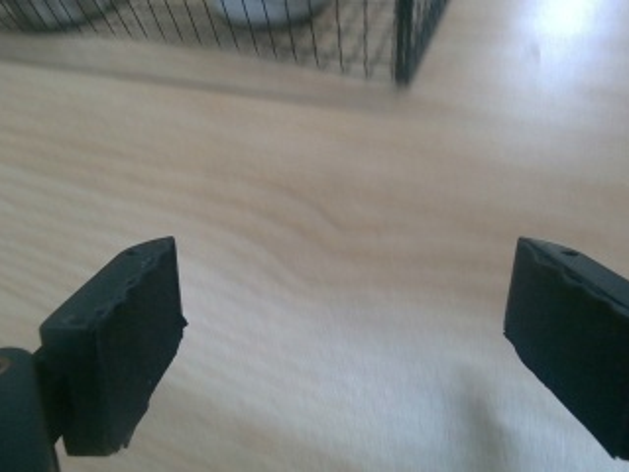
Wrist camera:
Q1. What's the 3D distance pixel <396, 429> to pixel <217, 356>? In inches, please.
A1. 2.4 in

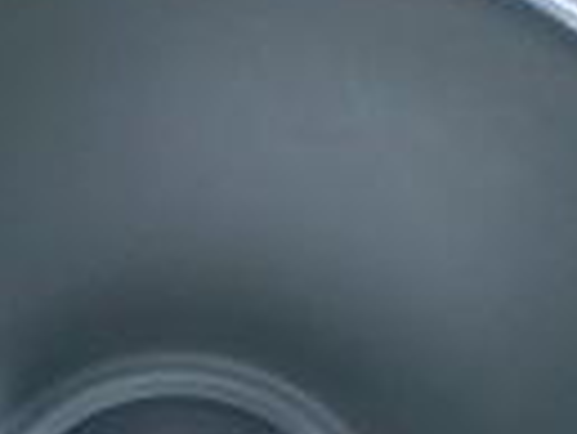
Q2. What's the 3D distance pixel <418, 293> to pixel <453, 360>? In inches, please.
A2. 0.3 in

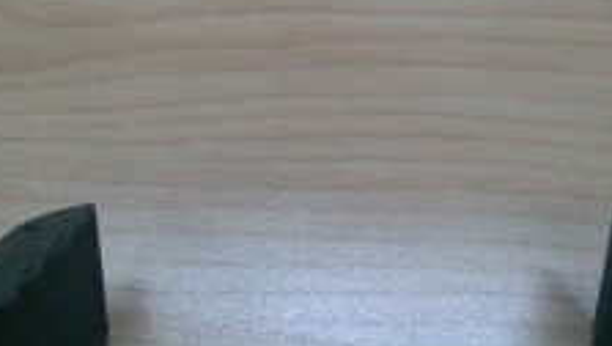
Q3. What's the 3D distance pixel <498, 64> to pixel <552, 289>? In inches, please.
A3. 2.0 in

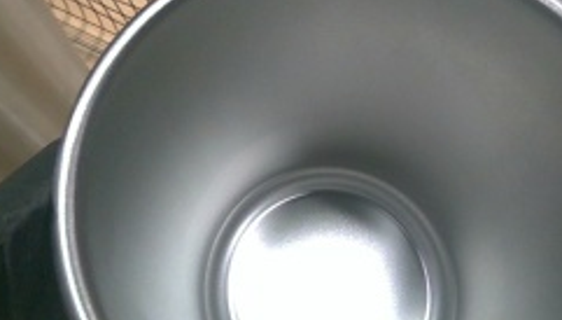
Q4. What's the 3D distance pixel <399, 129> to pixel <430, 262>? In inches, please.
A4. 1.2 in

